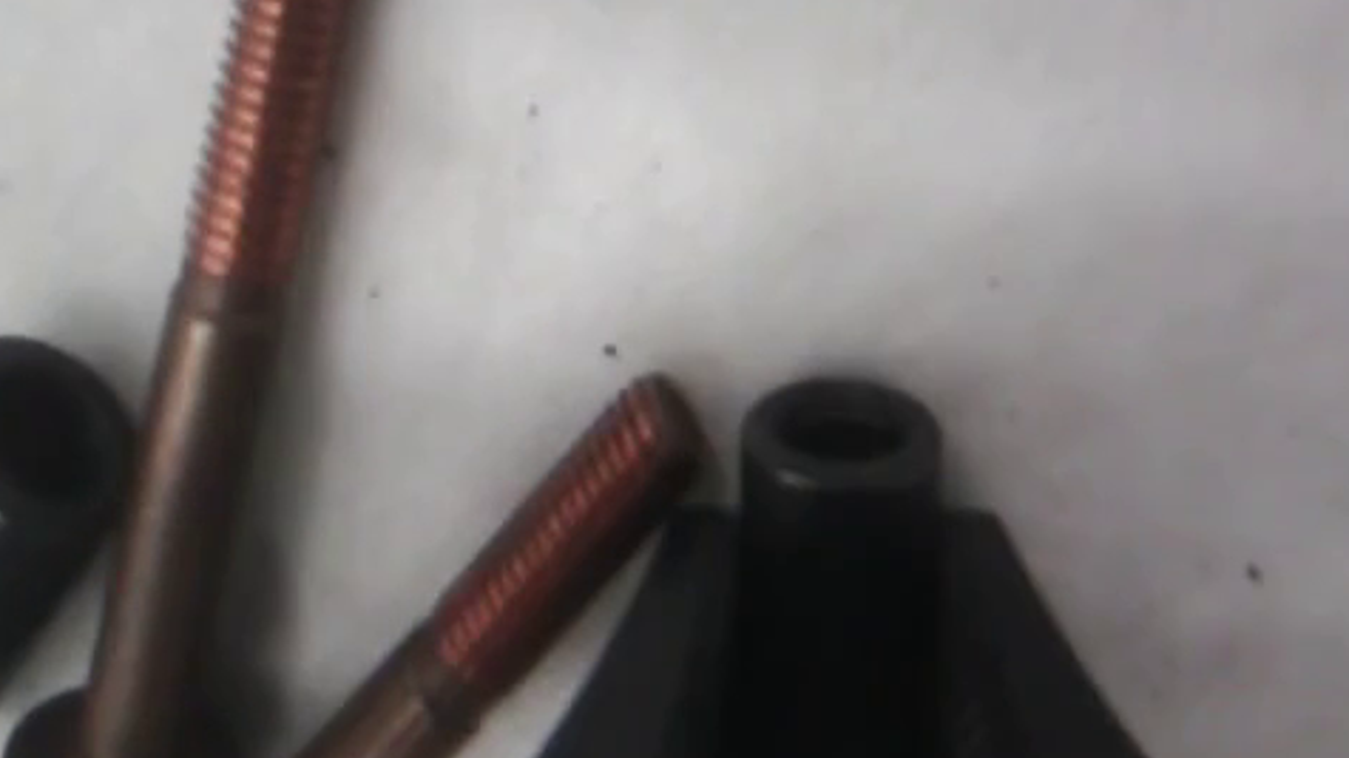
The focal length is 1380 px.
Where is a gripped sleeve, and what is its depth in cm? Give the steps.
Position in the image: (842, 648)
Opposite edges: (737, 653), (938, 659)
Size in the image = sqrt((938 - 737)**2 + (659 - 653)**2) = 201 px
True size ~ 1.4 cm
Distance = focal length * true size / size in the image = 1380 * 1.4 / 201 = 9.6 cm
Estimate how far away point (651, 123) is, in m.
0.109
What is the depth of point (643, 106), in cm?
10.9
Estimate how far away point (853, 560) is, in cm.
9.5
